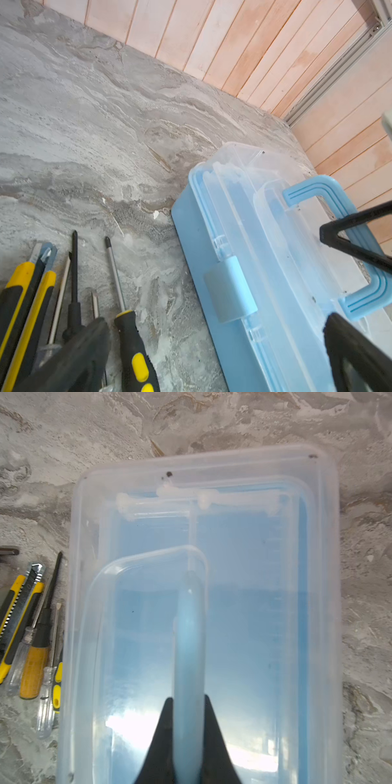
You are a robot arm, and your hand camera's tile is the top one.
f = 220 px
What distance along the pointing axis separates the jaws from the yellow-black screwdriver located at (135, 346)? About 5.5 centimeters, forward only.
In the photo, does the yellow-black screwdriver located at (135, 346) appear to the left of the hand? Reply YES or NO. YES.
